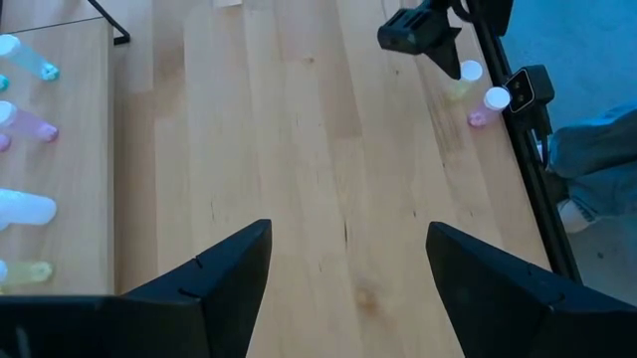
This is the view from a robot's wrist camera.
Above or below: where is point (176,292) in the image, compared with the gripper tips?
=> Below
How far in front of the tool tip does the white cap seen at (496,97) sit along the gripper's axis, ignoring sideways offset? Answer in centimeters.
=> 28.5 centimeters
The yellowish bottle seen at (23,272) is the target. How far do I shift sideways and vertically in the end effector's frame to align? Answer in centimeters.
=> 33.6 centimeters to the left, then 15.7 centimeters down
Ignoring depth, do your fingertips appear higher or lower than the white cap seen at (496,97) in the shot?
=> Lower
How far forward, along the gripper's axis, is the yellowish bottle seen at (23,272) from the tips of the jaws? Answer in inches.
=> 7.7 inches
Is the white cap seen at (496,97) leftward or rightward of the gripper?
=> Right
